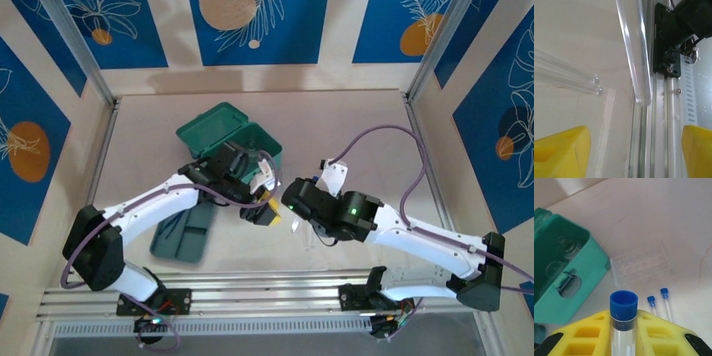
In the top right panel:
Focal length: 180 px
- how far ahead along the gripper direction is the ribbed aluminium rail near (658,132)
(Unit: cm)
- 16.7 cm more.
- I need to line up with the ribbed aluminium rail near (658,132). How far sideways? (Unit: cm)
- About 4.2 cm to the right.
